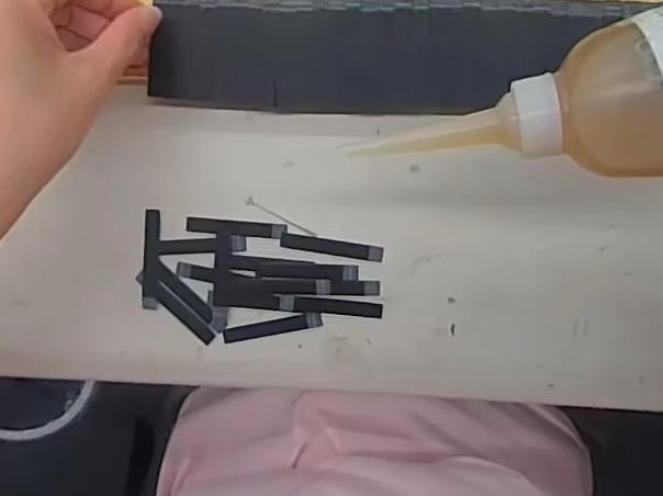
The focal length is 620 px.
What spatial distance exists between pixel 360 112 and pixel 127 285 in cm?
17.6

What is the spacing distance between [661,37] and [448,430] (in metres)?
0.312

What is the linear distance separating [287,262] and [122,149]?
4.67 inches

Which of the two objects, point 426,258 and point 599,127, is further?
point 426,258

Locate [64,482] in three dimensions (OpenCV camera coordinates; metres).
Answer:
(-0.413, 0.362, 0.964)

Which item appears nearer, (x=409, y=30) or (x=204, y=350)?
(x=409, y=30)

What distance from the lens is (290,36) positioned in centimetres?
34.5

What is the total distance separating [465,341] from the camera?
1.202ft

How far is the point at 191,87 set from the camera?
1.171 feet

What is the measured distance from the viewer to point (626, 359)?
35.8 centimetres

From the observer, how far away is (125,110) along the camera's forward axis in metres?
0.366

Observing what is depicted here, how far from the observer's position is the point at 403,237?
365 mm

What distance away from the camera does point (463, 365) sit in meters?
0.367

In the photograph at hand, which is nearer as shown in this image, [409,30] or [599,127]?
[599,127]

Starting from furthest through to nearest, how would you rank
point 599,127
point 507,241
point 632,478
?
point 632,478
point 507,241
point 599,127

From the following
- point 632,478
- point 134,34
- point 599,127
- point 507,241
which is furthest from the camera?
point 632,478

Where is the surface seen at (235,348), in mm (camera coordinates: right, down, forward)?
(-59, 61, 381)

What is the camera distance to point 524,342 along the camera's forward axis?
14.30 inches

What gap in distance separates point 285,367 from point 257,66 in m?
0.178

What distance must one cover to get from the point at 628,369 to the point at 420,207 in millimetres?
150

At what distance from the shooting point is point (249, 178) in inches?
14.53

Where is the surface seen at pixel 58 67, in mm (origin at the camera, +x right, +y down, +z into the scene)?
(-127, -84, 291)
